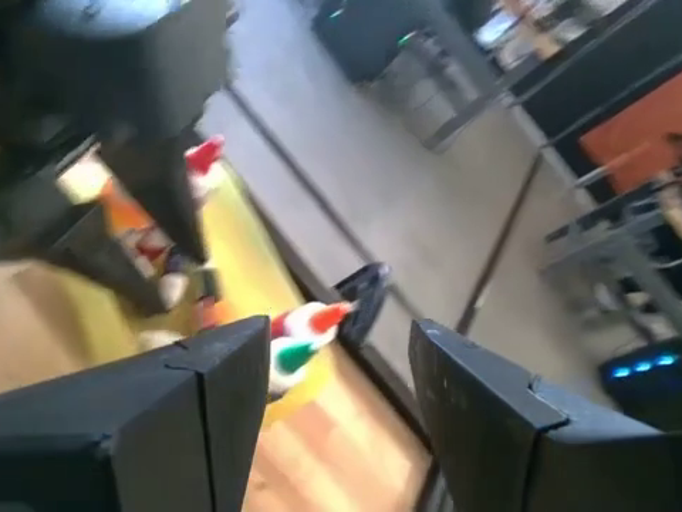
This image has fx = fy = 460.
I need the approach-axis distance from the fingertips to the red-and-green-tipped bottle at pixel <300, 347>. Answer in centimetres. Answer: 12.1
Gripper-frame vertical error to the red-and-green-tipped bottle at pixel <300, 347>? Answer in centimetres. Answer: down 7.8
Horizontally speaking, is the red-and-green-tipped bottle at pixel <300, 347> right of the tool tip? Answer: Nope.
